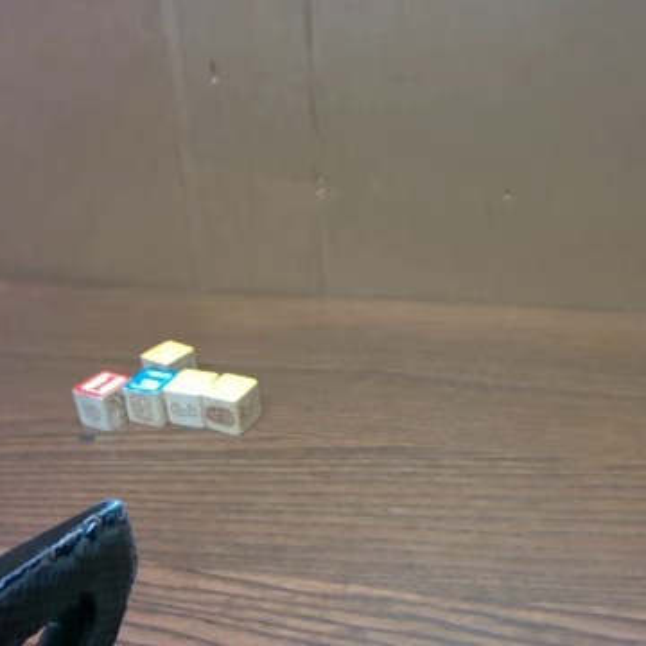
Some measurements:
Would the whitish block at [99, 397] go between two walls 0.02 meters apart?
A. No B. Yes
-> A
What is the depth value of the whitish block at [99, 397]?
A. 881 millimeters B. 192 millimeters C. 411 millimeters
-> C
